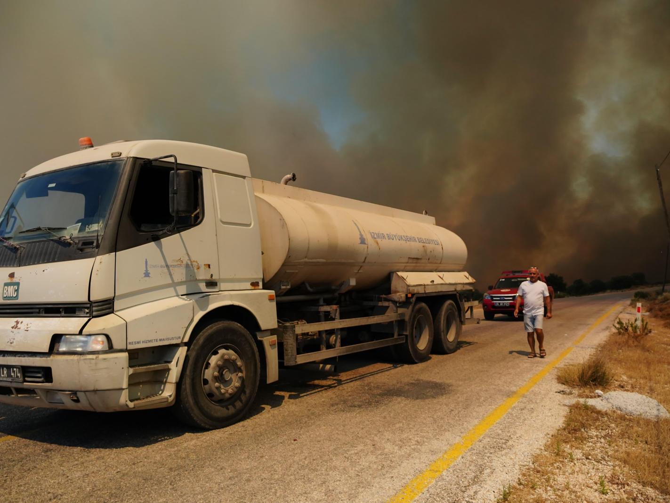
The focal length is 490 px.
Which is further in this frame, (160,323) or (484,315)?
(484,315)

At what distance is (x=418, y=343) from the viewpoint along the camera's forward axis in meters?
9.65

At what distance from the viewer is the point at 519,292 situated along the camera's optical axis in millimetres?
10286

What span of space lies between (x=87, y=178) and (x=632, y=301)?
3459cm

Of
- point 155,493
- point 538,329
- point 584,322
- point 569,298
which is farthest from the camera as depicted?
point 569,298

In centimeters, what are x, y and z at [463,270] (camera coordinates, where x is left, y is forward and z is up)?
(-333, 1271, -49)

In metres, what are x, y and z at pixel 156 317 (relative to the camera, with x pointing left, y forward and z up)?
(1.69, 4.59, -0.63)

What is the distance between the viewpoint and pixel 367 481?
371 cm

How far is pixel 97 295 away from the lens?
13.9 ft

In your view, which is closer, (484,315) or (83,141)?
(83,141)

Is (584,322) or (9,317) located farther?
(584,322)

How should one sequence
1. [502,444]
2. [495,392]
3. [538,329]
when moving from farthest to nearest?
[538,329] → [495,392] → [502,444]

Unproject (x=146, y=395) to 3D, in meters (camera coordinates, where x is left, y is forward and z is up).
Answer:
(1.76, 4.55, -1.34)

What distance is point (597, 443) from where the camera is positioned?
4577mm

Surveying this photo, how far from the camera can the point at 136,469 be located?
3988 mm

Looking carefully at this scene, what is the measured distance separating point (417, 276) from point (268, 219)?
4.39m

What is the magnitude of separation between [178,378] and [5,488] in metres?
1.52

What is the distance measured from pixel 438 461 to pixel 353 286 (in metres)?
4.48

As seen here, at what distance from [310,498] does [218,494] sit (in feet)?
2.16

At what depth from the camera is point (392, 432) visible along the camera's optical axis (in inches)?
193

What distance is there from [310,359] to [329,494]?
3.11 m

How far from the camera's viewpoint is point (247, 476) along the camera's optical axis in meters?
3.79

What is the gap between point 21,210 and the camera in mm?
5101
